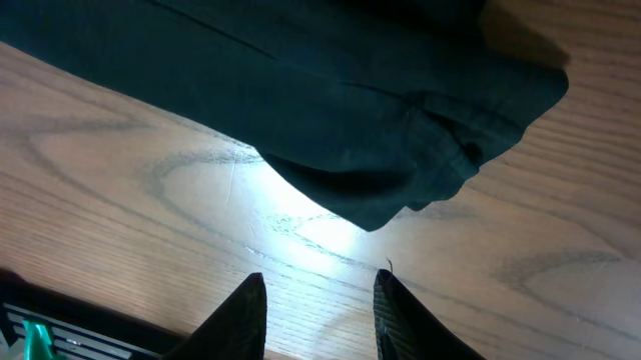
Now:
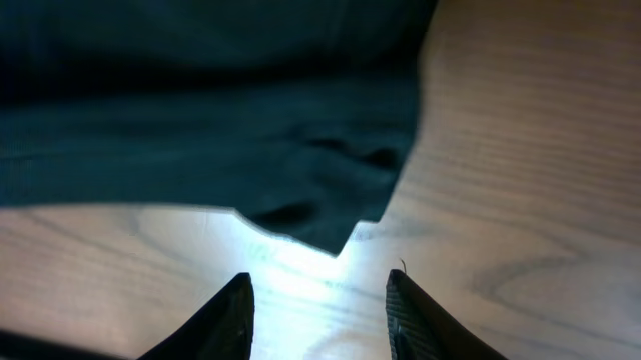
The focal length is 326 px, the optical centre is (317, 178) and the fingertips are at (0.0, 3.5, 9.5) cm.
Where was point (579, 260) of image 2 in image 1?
[619, 256]
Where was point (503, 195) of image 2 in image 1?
[547, 181]
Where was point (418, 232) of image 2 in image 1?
[450, 214]
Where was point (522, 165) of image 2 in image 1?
[575, 150]
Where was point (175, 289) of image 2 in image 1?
[196, 256]
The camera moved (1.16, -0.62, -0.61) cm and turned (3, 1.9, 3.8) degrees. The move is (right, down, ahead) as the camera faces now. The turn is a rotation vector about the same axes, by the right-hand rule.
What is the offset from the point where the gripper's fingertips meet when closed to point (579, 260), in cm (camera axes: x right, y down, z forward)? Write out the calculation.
Same point in image 1: (619, 256)
Lens distortion: small
Without the rotation = (619, 256) rotated by (-3, -1.9, -3.8) degrees = (608, 252)
Disparity in x = 608 − 579 = 29 px
Pixels from centre = 608 − 317 = 291 px
Depth = (focal length × move right − pixels from centre × move ahead) ÷ disparity = (326 × 1.16 − 291 × (-0.61)) ÷ 29 = (378.16 − (-177.51)) ÷ 29 = 555.67 ÷ 29 = 19.2 cm
Right of the camera ≈ 15.6 cm
Down from the camera ≈ 4.9 cm
Offset = (right, down, depth) − fingertips = (15.6, 4.9, 19.2) − (0.0, 3.5, 9.5) = (15.6, 1.4, 9.7) cm
Would the fingertips close on that exact spot? no
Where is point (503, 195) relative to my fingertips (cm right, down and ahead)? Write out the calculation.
Same point in image 1: (547, 181)
Lens distortion: small
Without the rotation = (547, 181) rotated by (-3, -1.9, -3.8) degrees = (532, 183)
Disparity in x = 532 − 503 = 29 px
Pixels from centre = 532 − 317 = 215 px
Depth = (focal length × move right − pixels from centre × move ahead) ÷ disparity = (326 × 1.16 − 215 × (-0.61)) ÷ 29 = (378.16 − (-131.15)) ÷ 29 = 509.31 ÷ 29 = 17.6 cm
Right of the camera = (x − centre x) × depth ÷ focal length = (503 − 317) × 17.6 ÷ 326 = 10.0 cm
Down from the camera = (y − centre y) × depth ÷ focal length = (195 − 178) × 17.6 ÷ 326 = 0.9 cm
Offset = (right, down, depth) − fingertips = (10.0, 0.9, 17.6) − (0.0, 3.5, 9.5) = (10.0, -2.6, 8.1) cm
Would the fingertips close on that exact spot? no
